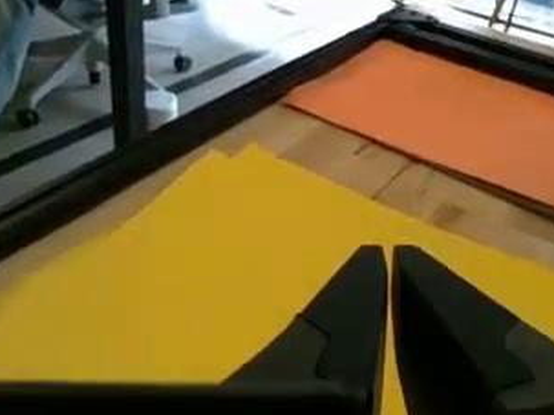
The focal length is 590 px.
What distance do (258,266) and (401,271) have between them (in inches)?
11.15

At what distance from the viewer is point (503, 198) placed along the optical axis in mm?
451

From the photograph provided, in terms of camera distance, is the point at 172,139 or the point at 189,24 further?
the point at 189,24

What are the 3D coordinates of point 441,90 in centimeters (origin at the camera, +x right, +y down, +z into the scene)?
(17.4, -12.3, 60.4)

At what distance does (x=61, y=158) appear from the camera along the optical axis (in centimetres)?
184.0

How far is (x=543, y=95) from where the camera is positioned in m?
0.618

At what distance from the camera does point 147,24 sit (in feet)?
9.040

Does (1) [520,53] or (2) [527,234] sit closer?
(2) [527,234]

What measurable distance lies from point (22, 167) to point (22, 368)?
162.4 centimetres

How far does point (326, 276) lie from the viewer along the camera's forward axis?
36.5 centimetres

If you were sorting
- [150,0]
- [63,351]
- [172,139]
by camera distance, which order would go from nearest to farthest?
[63,351] → [172,139] → [150,0]

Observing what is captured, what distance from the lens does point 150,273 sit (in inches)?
14.12

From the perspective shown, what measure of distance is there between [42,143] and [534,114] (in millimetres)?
1648

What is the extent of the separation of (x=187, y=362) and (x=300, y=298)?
0.248ft

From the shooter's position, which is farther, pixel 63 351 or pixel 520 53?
pixel 520 53

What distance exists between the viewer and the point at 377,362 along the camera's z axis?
6.2 cm

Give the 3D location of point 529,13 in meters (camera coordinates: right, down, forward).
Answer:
(1.385, -1.064, 3.067)

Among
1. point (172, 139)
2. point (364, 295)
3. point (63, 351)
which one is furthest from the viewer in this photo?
point (172, 139)

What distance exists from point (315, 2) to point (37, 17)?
6.035 ft

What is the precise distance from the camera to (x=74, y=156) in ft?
6.083

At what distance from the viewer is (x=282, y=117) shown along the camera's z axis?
1.736ft

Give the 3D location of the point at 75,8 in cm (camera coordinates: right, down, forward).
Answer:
(-60.5, -60.6, 182.1)

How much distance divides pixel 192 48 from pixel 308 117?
2204 mm
